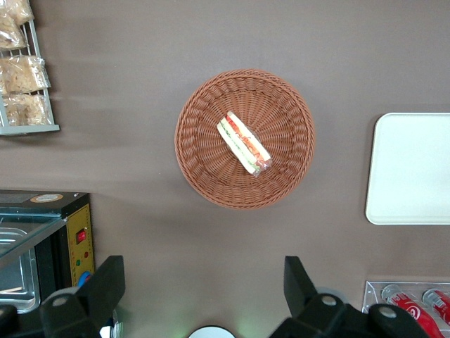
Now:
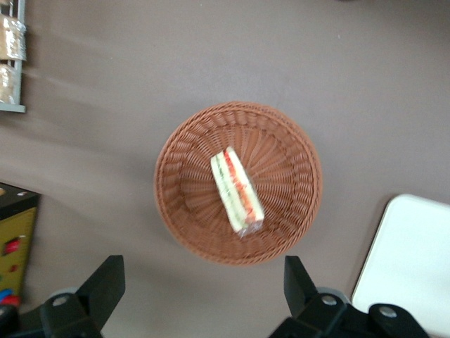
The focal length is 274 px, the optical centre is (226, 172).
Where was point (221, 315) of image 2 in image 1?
[260, 255]
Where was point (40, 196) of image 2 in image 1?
[89, 194]
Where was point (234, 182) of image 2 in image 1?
[240, 137]
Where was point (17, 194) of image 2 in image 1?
[73, 195]
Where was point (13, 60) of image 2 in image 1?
[41, 90]
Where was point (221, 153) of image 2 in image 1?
[223, 118]
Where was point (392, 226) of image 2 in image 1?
[384, 143]
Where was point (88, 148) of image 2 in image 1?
[117, 145]
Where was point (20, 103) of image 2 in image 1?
[55, 123]
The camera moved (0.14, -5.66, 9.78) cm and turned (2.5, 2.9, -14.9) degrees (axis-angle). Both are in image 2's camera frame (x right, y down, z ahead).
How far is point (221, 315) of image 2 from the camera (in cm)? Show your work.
Match in image 1: (260, 255)
Lens distortion: small
Without the rotation = (260, 255) rotated by (-2.5, -2.9, 14.9) degrees = (222, 272)
Shift in y = 272 - 315 = -43 px
Pixels from centre = 272 - 172 = 100 px
Depth = (focal length × move down - pixels from centre × move ahead) / shift = (274 × (-5.66) - 100 × 9.78) / (-43) = (-1550.84 - 978) / (-43) = -2528.84 / (-43) = 58.8 cm
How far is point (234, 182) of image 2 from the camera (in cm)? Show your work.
Match in image 1: (240, 137)
Lens distortion: small
Without the rotation = (240, 137) rotated by (-2.5, -2.9, 14.9) degrees = (233, 152)
Shift in y = 152 - 182 = -30 px
Pixels from centre = 152 - 172 = -20 px
Depth = (focal length × move down - pixels from centre × move ahead) / shift = (274 × (-5.66) - (-20) × 9.78) / (-30) = (-1550.84 - (-195.6)) / (-30) = -1355.24 / (-30) = 45.2 cm
